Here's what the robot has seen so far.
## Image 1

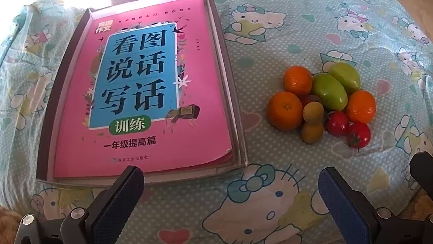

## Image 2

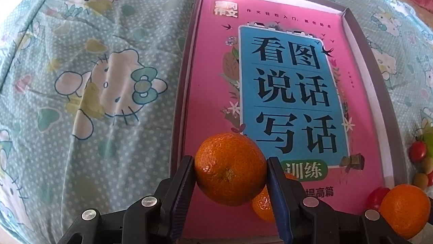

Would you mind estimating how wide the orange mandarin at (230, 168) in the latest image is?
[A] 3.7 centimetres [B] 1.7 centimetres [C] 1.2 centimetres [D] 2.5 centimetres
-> A
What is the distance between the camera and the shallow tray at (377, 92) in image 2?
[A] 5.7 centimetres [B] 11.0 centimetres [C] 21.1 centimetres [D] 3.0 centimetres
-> C
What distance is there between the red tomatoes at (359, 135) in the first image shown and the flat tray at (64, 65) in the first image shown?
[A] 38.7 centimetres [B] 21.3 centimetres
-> A
